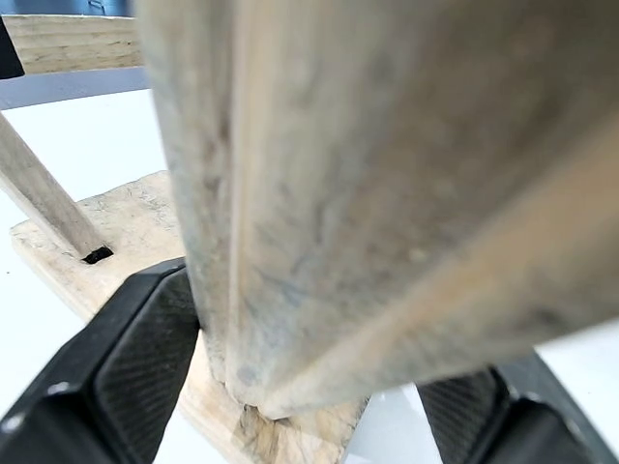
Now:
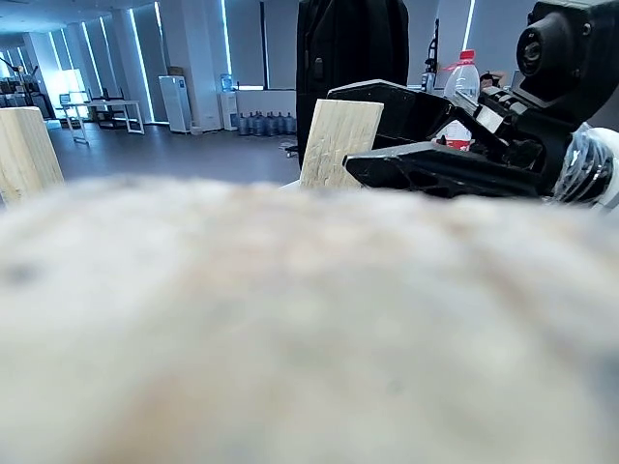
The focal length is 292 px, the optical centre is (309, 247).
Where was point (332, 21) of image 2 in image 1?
out of view
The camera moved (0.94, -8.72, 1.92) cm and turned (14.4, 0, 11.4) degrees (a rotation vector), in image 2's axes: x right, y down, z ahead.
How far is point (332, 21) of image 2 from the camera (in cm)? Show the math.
Match in image 1: out of view, so can't triangulate
Estimated depth ~ 56.6 cm
